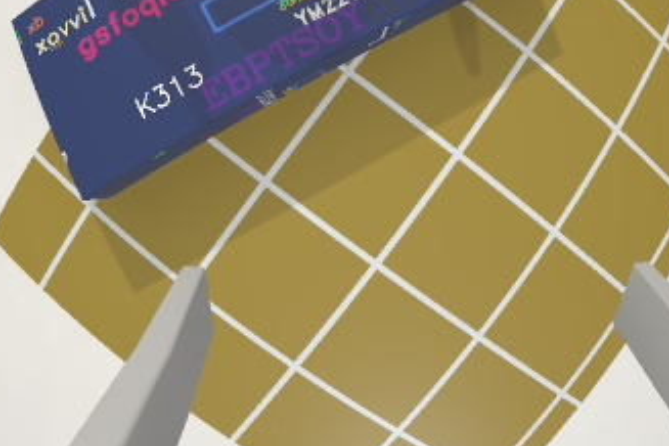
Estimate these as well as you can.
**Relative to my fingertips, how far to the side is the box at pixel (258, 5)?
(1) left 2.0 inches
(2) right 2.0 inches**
(1) left 2.0 inches

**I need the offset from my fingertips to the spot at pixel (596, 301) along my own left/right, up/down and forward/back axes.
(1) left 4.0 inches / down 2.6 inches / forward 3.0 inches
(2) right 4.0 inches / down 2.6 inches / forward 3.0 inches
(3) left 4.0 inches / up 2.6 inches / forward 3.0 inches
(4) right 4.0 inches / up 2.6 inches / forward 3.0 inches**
(2) right 4.0 inches / down 2.6 inches / forward 3.0 inches

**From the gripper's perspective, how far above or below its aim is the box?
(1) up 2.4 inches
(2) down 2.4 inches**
(1) up 2.4 inches

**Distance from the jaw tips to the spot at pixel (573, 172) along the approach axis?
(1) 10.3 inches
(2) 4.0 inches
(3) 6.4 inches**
(2) 4.0 inches

